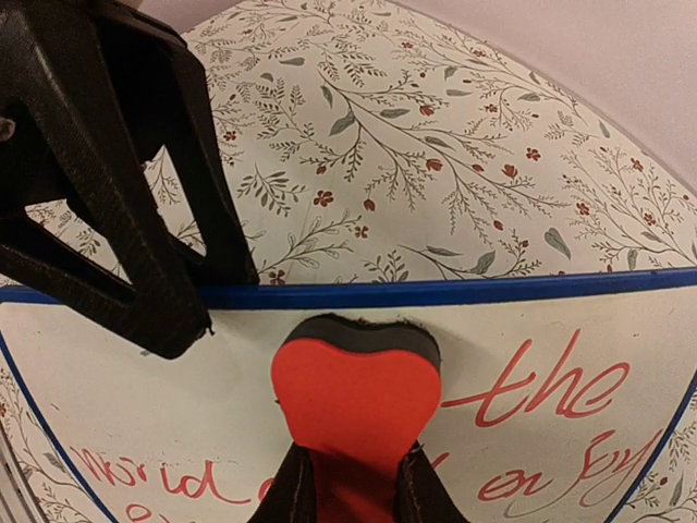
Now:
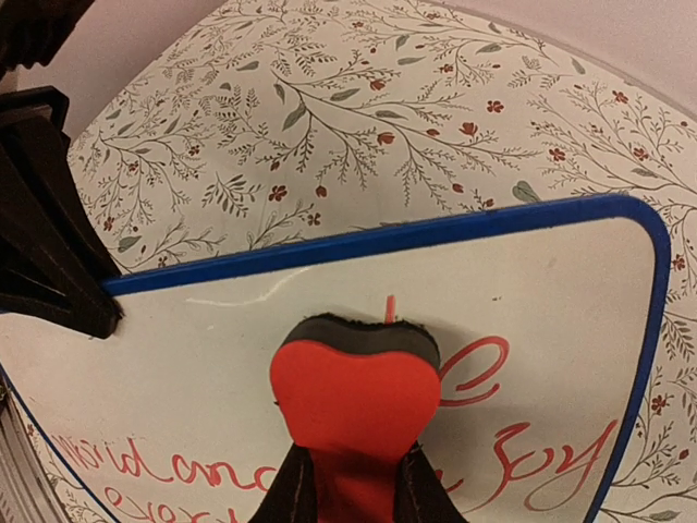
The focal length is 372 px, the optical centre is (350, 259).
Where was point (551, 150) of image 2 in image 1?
[578, 204]
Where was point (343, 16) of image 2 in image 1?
[392, 34]
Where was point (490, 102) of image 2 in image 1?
[529, 150]
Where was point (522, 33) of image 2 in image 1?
[558, 88]
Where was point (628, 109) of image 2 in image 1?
[643, 177]
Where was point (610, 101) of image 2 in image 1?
[628, 167]
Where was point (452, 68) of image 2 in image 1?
[496, 109]
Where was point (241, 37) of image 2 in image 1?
[284, 30]
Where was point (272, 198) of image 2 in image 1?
[317, 203]
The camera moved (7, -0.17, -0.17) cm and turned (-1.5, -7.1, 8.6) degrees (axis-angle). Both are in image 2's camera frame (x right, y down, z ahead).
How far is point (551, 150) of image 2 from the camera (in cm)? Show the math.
In image 1: (578, 204)
Lens distortion: too large to triangulate
Depth by eye ≈ 27.5 cm
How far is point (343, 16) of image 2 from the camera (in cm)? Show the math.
In image 1: (392, 34)
Lens distortion: too large to triangulate
Depth by eye ≈ 41.0 cm
